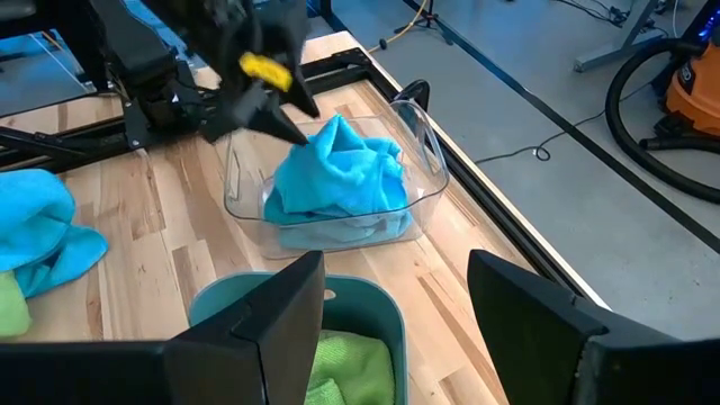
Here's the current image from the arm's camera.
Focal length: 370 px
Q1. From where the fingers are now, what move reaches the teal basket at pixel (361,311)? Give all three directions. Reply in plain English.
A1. 0.6 inches left, 6.5 inches down and 7.7 inches forward to reach the teal basket at pixel (361,311).

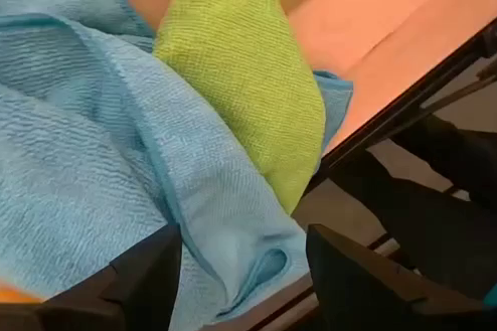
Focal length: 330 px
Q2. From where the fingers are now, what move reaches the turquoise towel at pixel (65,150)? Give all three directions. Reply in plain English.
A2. 2.5 inches left, 1.1 inches up and 0.6 inches forward to reach the turquoise towel at pixel (65,150).

